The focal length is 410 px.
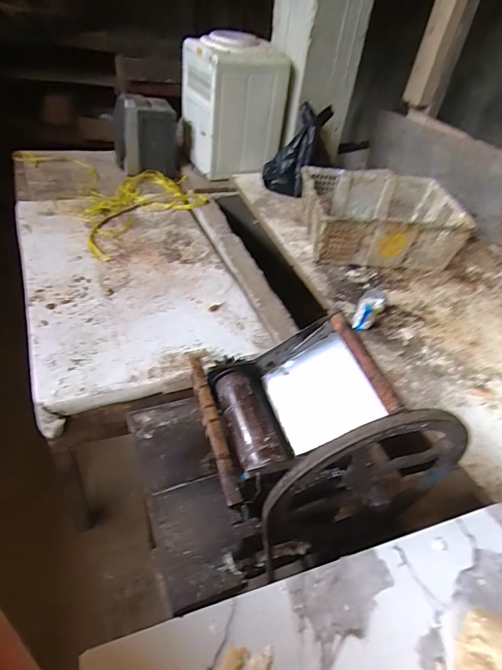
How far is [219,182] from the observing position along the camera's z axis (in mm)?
1637

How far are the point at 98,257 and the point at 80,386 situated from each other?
1.584 ft

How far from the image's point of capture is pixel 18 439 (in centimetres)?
162.5

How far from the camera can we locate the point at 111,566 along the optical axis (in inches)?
44.69

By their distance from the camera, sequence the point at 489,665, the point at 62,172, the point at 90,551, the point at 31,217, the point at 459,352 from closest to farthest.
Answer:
the point at 489,665 → the point at 459,352 → the point at 90,551 → the point at 31,217 → the point at 62,172

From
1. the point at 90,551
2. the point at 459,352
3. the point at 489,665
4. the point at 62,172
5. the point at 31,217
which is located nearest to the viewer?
the point at 489,665

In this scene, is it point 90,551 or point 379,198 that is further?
point 379,198

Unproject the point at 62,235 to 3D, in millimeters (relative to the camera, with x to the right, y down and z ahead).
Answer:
(-579, -307, 1263)

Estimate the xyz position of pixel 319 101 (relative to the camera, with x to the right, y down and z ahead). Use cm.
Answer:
(26.3, -89.0, 157.1)

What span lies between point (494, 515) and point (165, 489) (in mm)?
487

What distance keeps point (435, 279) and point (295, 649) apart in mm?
1142

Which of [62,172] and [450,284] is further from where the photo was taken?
[62,172]

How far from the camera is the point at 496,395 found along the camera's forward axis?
925 mm

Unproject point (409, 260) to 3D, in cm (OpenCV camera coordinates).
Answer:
(48.8, -23.0, 126.8)

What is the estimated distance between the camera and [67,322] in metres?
0.984

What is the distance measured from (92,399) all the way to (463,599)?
0.697m

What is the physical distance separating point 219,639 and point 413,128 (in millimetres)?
1854

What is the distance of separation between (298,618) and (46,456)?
1521 millimetres

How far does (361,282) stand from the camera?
1232mm

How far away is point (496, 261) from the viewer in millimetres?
1378

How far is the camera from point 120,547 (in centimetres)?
117.0

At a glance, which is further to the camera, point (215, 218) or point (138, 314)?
point (215, 218)

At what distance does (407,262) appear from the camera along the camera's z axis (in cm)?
127.5
